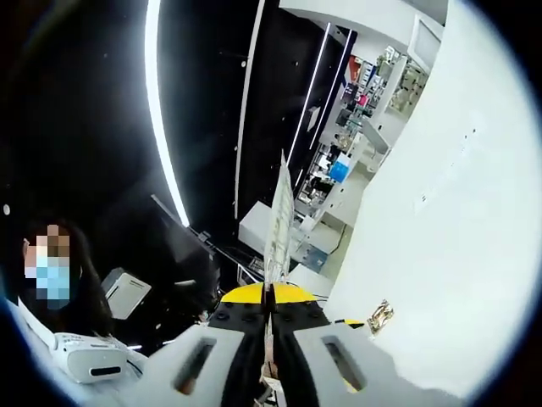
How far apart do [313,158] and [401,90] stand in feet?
12.253

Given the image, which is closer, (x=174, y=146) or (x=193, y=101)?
(x=193, y=101)

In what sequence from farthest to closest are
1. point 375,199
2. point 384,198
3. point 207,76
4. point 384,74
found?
point 384,74 > point 207,76 > point 375,199 > point 384,198

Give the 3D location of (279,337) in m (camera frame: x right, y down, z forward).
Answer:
(0.004, 0.054, 0.058)

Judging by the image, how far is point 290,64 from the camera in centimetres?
270.3

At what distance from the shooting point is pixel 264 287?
103 millimetres

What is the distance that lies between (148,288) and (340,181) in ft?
11.632

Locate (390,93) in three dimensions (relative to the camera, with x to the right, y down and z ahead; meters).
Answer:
(1.434, -1.295, 1.442)

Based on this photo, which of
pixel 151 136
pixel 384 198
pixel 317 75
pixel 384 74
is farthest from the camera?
pixel 317 75

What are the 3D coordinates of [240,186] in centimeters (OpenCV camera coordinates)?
(-64.1, -37.0, 398.4)

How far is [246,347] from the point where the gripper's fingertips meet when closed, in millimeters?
79

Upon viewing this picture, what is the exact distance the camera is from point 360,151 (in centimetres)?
216.4

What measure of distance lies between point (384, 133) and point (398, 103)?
218.6 centimetres

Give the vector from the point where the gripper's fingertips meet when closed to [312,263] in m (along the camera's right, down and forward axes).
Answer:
(0.927, 1.235, 3.495)

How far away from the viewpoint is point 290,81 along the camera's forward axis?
3096 mm

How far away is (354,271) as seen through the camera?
0.533 meters

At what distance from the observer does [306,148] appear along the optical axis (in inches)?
224.73

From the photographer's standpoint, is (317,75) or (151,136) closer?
(151,136)

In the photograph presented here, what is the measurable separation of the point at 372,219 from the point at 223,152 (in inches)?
105.09

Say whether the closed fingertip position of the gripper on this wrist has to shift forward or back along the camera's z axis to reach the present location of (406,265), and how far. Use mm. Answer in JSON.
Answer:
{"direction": "forward", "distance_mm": 146}

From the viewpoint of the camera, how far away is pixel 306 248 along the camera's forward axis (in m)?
3.935

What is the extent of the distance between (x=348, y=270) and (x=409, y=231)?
319 mm

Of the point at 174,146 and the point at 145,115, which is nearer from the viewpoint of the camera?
the point at 145,115

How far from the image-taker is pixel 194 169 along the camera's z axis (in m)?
2.477

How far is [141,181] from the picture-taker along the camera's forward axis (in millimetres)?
1706

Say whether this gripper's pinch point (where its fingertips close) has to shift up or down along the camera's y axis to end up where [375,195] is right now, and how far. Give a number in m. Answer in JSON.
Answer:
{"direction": "up", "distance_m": 0.093}

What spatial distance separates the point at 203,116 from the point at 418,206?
242.2 centimetres
